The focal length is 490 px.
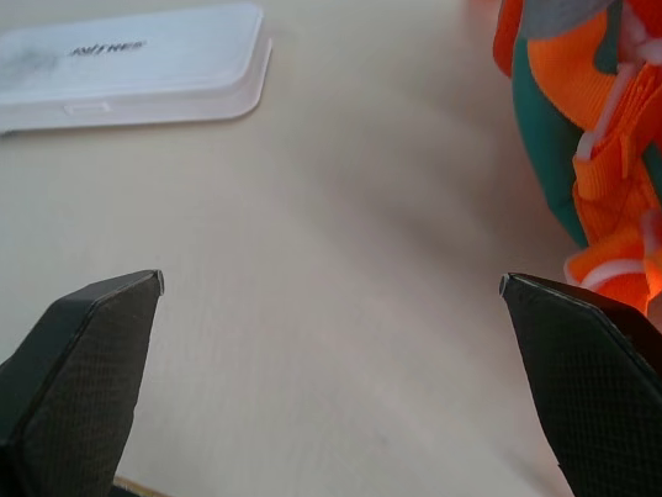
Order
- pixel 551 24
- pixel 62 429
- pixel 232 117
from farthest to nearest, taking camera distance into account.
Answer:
1. pixel 232 117
2. pixel 551 24
3. pixel 62 429

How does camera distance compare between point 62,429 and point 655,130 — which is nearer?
point 62,429

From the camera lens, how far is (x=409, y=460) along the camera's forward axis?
0.161 meters

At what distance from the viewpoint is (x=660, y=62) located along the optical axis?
0.157 metres

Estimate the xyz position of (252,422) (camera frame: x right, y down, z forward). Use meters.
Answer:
(-0.030, 0.065, 0.180)

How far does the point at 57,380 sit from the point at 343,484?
0.126m

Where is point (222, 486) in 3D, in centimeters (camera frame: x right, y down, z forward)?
(-3.8, 8.4, 16.8)

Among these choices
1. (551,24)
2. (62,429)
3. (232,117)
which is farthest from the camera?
(232,117)

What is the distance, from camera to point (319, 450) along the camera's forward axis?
170mm

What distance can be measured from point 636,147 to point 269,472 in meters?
0.167

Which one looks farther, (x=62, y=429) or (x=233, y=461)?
(x=233, y=461)

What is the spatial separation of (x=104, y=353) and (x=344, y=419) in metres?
0.119

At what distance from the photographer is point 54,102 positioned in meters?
0.269

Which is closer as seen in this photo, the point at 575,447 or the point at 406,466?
the point at 575,447

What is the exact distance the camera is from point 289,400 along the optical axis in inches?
7.19

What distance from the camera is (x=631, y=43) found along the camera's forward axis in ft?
0.525

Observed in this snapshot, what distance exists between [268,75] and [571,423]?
0.933 feet

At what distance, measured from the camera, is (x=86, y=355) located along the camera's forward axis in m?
0.066

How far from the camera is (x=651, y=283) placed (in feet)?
0.481

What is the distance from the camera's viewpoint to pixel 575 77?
0.534ft

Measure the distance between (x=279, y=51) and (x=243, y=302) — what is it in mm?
195

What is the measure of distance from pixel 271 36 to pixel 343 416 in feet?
0.887

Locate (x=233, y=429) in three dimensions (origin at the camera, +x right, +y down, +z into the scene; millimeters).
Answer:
(-37, 68, 179)
